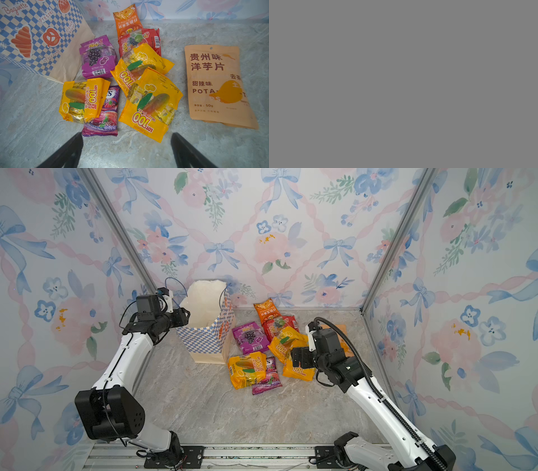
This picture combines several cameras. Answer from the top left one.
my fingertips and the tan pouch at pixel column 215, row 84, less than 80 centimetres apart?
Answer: yes
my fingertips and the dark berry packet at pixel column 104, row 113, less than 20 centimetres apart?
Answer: no
